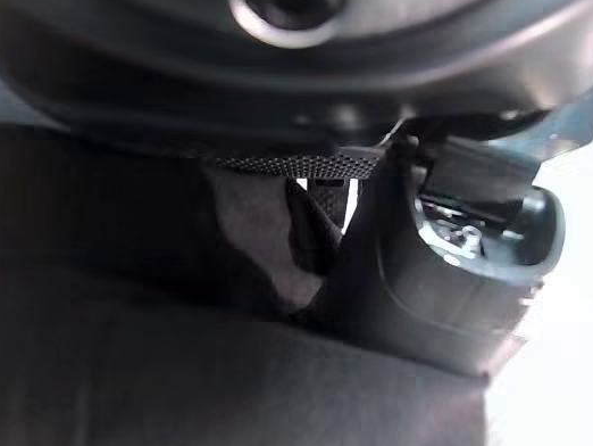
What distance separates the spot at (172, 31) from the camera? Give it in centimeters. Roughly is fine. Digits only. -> 5
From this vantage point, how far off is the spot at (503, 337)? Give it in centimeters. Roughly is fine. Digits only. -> 6
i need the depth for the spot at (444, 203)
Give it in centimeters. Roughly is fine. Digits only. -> 7
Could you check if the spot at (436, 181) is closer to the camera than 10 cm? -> Yep.
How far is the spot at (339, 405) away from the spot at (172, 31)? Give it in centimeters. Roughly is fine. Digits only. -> 7
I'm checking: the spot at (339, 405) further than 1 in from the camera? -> Yep.
